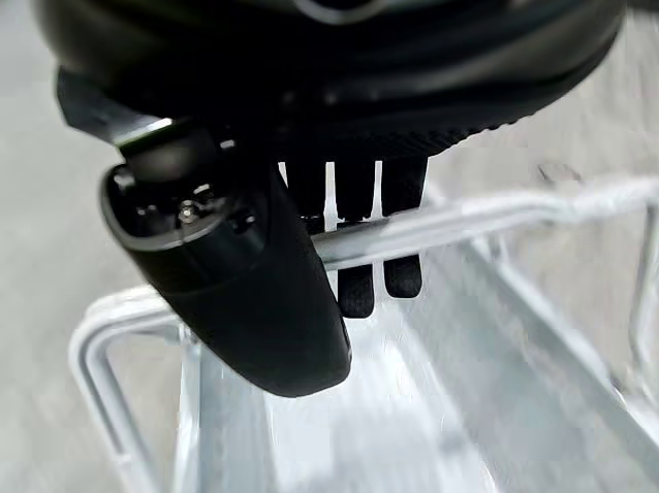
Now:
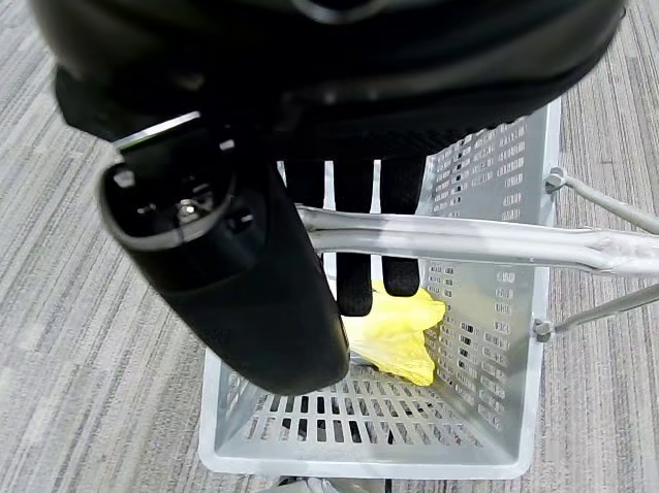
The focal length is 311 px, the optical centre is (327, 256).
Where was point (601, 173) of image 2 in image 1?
out of view
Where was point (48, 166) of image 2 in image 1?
hidden
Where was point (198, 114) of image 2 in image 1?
on the gripper
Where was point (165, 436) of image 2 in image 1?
out of view
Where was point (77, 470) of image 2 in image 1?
out of view
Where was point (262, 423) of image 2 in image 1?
out of view
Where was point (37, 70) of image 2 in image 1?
hidden
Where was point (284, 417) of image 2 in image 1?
out of view
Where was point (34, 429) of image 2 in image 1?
out of view
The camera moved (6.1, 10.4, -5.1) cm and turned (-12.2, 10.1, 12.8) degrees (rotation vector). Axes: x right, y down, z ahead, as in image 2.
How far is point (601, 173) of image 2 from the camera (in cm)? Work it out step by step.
Match in image 1: out of view, so can't triangulate
Estimated depth: about 74.5 cm
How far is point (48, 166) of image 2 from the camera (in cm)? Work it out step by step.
Match in image 1: hidden, so can't triangulate
Estimated depth: about 85.9 cm
